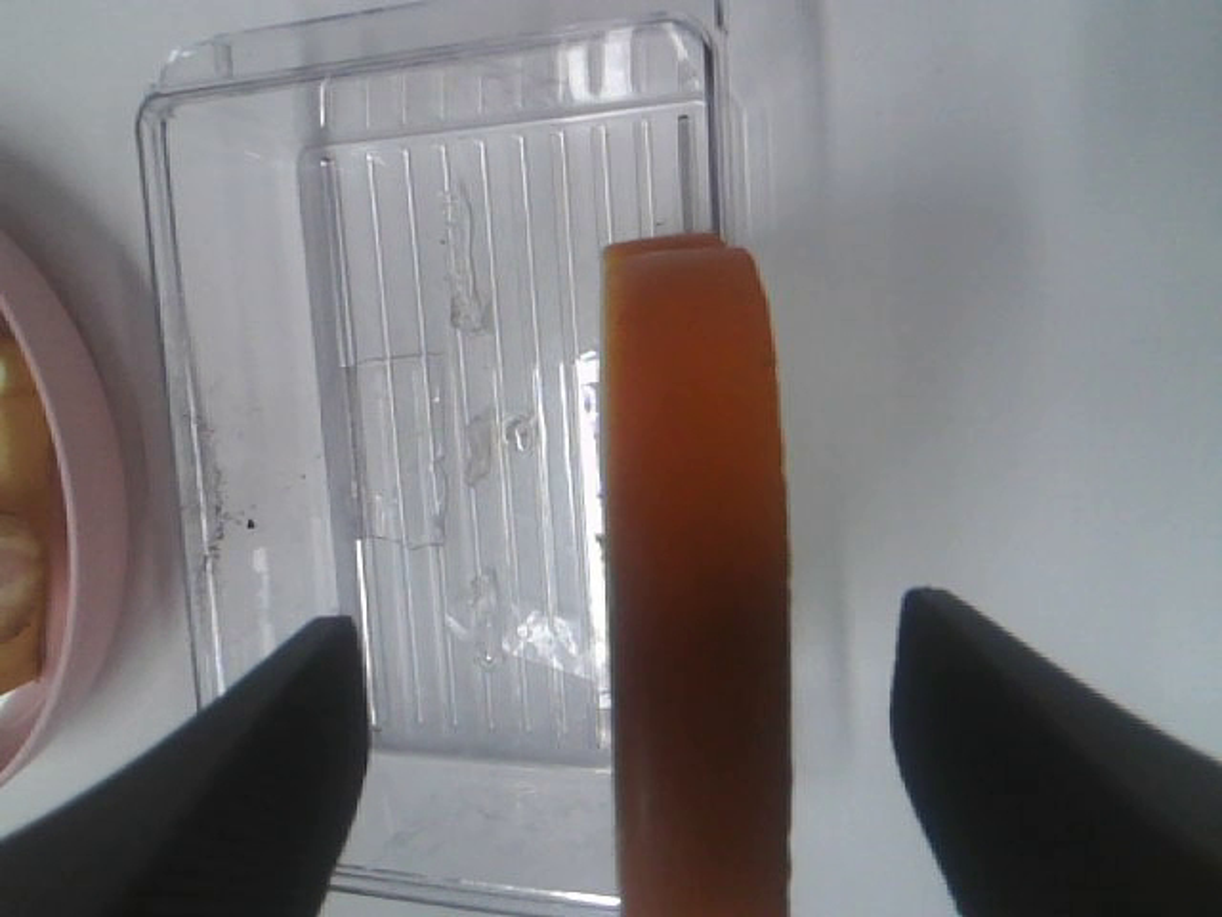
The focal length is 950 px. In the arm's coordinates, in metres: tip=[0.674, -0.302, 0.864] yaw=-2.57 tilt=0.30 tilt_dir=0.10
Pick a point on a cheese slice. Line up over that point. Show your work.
Cheese slice: at (694, 478)
Where the gripper would land: (612, 671)
Error right in the image ≈ 0.011 m
Error up in the image ≈ 0.028 m
Image right, in the arm's axes = (cos(yaw), sin(yaw)) = (cos(-2.57), sin(-2.57)) = (-0.841, -0.541)
Image up, in the arm's axes = (-sin(yaw), cos(yaw)) = (0.541, -0.841)
Move = error right × image right + error up × image up = 0.011 × (-0.841, -0.541) + 0.028 × (0.541, -0.841) = (0.006, -0.029) m
Goal = tip + move = (0.674, -0.302) + (0.006, -0.029) = (0.680, -0.331) m
Length of the move = √(0.006² + (-0.029)²) = 0.030 m
Already lined up (within 0.02 m)? 0.030 ≥ 0.02, so no
